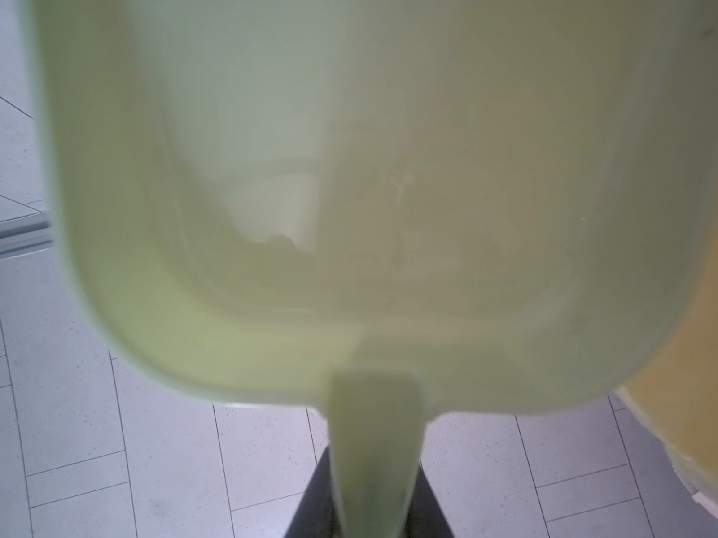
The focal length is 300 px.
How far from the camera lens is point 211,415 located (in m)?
0.391

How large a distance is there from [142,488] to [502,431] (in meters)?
0.465

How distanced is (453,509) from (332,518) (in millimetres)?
371

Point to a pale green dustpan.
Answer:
(366, 186)

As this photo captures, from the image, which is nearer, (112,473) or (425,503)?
(425,503)

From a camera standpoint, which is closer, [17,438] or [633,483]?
[633,483]

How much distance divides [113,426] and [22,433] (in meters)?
0.125

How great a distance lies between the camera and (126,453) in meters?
0.386

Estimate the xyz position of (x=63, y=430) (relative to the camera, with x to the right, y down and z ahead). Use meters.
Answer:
(-0.392, 0.200, 0.394)

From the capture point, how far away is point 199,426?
38.9 cm

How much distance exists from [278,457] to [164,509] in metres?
0.157

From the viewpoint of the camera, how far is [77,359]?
1.344 ft

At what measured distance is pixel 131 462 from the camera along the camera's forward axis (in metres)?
0.384

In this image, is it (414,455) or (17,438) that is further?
(17,438)

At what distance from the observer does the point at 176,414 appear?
1.290ft

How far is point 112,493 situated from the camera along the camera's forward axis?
1.242ft

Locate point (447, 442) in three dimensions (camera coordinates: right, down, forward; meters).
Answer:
(0.109, 0.199, 0.355)

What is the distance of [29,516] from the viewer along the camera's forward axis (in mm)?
379
